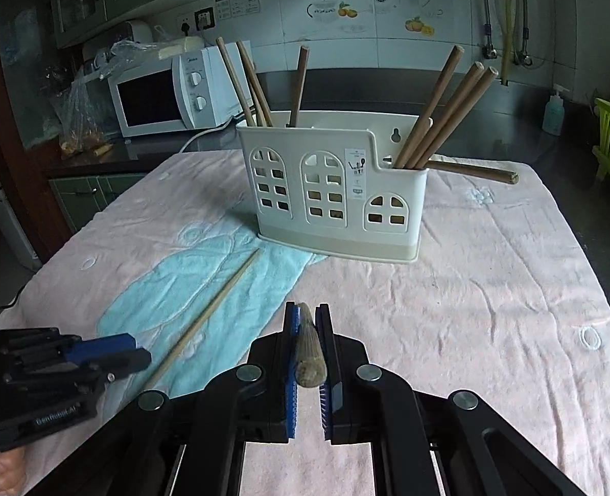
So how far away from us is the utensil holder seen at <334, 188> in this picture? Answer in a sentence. The depth at the utensil holder seen at <334, 188> is 0.297 meters.
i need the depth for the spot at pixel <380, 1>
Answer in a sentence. The spot at pixel <380, 1> is at a depth of 0.771 meters.
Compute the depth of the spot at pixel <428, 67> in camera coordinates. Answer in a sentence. The depth of the spot at pixel <428, 67> is 0.873 meters.
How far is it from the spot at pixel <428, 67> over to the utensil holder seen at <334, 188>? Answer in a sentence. The distance from the spot at pixel <428, 67> to the utensil holder seen at <334, 188> is 0.882 meters.
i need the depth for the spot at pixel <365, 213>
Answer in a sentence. The spot at pixel <365, 213> lies at roughly 0.304 meters from the camera.
